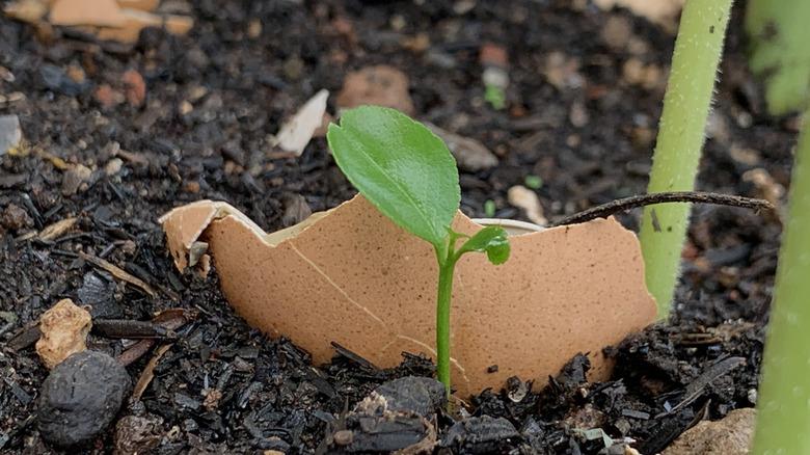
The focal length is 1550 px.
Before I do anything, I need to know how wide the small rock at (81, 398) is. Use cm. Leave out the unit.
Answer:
0.7
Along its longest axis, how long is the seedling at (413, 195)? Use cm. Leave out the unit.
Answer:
2.8
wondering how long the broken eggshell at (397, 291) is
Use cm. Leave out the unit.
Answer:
4.9
